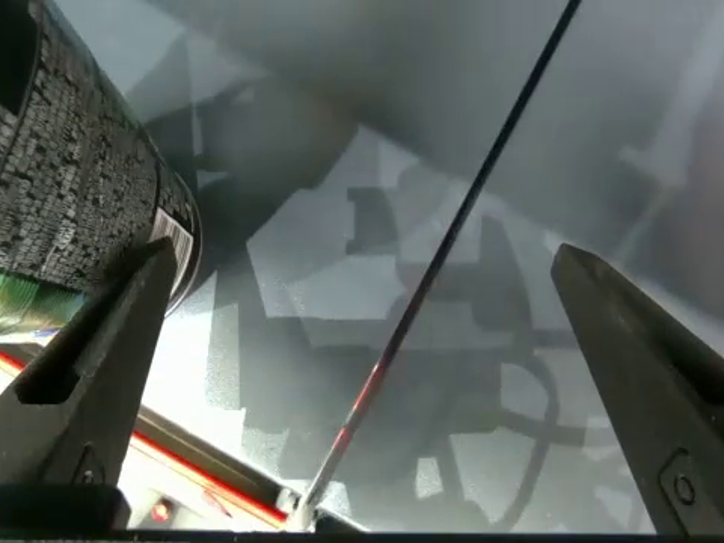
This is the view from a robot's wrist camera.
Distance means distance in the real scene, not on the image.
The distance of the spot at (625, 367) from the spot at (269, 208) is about 131mm.
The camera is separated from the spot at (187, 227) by 147mm.
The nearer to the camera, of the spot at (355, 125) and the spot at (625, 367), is the spot at (625, 367).
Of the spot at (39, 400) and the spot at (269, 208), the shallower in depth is the spot at (39, 400).
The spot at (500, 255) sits 198mm from the camera.
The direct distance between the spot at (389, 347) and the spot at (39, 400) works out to 125mm.
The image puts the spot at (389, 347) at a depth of 183mm.
